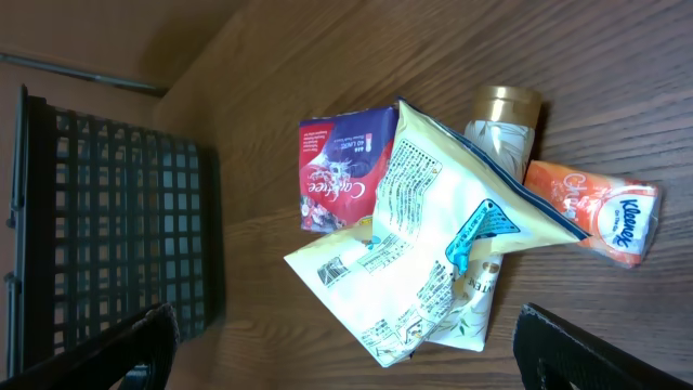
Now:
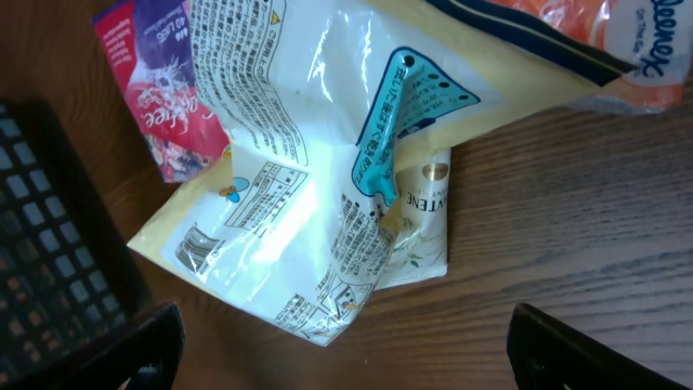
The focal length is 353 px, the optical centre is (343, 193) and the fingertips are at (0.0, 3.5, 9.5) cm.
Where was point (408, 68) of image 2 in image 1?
[489, 208]
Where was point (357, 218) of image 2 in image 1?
[442, 275]
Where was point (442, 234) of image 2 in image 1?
[486, 313]
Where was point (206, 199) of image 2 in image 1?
[351, 243]
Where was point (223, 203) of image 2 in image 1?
[362, 247]
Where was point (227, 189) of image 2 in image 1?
[367, 240]
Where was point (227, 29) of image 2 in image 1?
[410, 168]
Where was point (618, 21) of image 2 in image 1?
[605, 213]
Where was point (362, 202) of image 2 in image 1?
[447, 266]
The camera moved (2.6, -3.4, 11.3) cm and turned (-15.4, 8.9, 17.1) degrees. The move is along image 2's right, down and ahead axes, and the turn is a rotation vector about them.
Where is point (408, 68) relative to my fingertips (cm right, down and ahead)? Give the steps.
In image 1: (489, 208)
Lens distortion: small, but the point shifts too little to triangulate reliably
Depth ≈ 8.9 cm
Right of the camera = (x - centre x) × depth / focal length = (408 - 343) × 8.9 / 353 = 1.6 cm
Down from the camera = (y - centre y) × depth / focal length = (68 - 193) × 8.9 / 353 = -3.2 cm
From the fingertips = (right, down, depth) - fingertips = (1.6, -3.2, 8.9) - (0.0, 3.5, 9.5) = (1.6, -6.7, -0.6) cm
Would the fingertips close on that exact spot? no
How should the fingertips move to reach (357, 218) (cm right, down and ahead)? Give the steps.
In image 1: (442, 275)
Lens distortion: small
With the camera's turn undone = (442, 275) rotated by (15.4, -8.9, -17.1) degrees = (389, 156)
Disparity in y = 156 - 218 = -62 px
Pixels from centre = 156 - 193 = -37 px
Depth = (focal length × move down - pixels from centre × move ahead) / disparity = (353 × (-3.4) - (-37) × 11.3) / (-62) = (-1200.2 - (-418.1)) / (-62) = -782.1 / (-62) = 12.6 cm
Right of the camera = (x - centre x) × depth / focal length = (357 - 343) × 12.6 / 353 = 0.5 cm
Down from the camera = (y - centre y) × depth / focal length = (218 - 193) × 12.6 / 353 = 0.9 cm
From the fingertips = (right, down, depth) - fingertips = (0.5, 0.9, 12.6) - (0.0, 3.5, 9.5) = (0.5, -2.6, 3.1) cm
Would the fingertips close on that exact spot? no
